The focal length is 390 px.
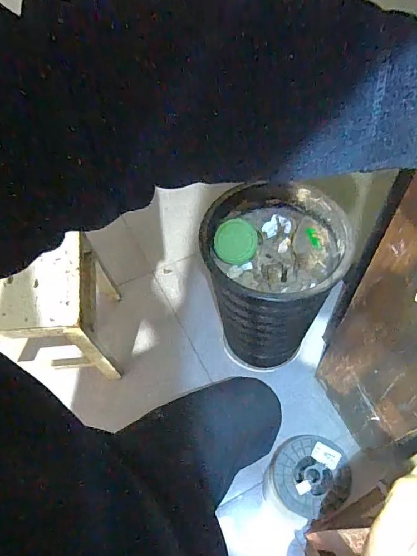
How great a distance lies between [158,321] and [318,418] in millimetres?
602

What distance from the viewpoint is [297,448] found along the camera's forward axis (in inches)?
33.41

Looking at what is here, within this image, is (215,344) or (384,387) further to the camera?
(215,344)

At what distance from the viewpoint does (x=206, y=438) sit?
0.650m

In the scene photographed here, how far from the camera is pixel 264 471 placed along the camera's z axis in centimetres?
100.4

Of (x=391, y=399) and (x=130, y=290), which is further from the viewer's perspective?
(x=130, y=290)

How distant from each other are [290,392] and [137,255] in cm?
87.9

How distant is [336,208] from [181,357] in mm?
632

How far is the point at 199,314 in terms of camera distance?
4.403 feet

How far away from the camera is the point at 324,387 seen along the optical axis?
1144mm

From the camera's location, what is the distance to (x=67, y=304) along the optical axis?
928 millimetres

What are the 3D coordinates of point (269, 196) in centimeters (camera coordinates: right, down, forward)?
(15.5, -18.5, 101.2)

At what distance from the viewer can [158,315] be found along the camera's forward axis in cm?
134.6

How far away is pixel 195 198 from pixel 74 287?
73.2 cm

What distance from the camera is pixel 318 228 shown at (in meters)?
0.995

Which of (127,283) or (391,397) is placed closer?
(391,397)

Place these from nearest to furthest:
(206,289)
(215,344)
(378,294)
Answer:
(378,294) < (215,344) < (206,289)

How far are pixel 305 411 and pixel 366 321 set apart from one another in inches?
16.96

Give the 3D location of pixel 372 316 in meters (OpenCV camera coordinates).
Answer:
(0.334, 0.086, 0.770)

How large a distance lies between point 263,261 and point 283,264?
0.049 m

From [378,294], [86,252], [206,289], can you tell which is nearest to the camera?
[378,294]

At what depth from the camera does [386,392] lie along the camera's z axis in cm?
80.6

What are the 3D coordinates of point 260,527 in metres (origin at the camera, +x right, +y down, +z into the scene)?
(0.136, 0.664, 0.926)
